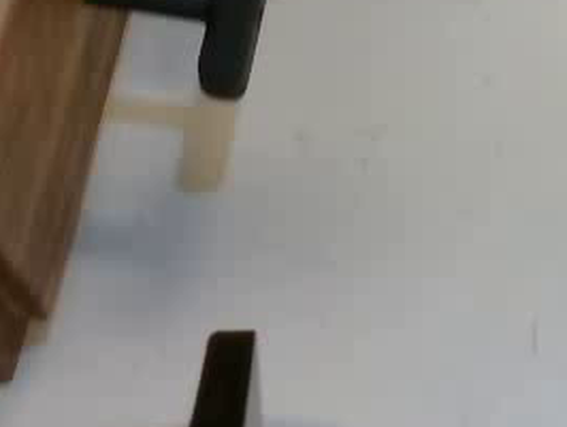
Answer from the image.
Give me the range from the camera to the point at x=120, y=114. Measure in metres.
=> 0.46 metres
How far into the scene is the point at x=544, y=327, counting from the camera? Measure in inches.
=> 17 inches
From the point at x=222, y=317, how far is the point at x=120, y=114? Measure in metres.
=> 0.09 metres
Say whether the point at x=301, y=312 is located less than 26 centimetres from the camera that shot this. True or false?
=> false
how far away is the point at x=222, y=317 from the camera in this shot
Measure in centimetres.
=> 43 centimetres
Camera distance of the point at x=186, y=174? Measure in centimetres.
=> 45 centimetres
